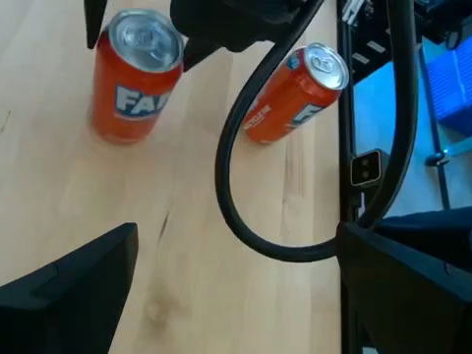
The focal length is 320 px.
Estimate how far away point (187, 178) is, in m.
0.343
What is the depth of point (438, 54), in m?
2.379
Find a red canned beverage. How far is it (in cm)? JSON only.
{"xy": [307, 83], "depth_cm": 29.5}
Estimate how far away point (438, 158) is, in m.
2.035
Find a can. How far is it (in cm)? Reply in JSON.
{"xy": [139, 43], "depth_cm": 22.5}
